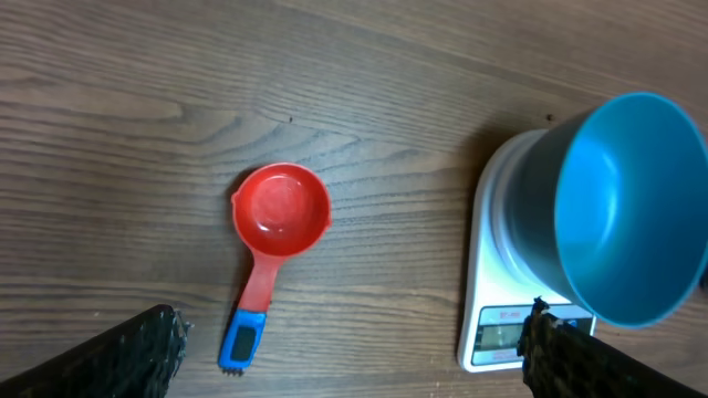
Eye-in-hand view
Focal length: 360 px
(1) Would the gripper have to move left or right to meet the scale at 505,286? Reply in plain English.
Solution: Compared with the jaws, the scale at 505,286 is off to the right.
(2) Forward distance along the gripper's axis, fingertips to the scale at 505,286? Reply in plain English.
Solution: Looking down the gripper's axis, the fingertips are behind the scale at 505,286 by 17.7cm.
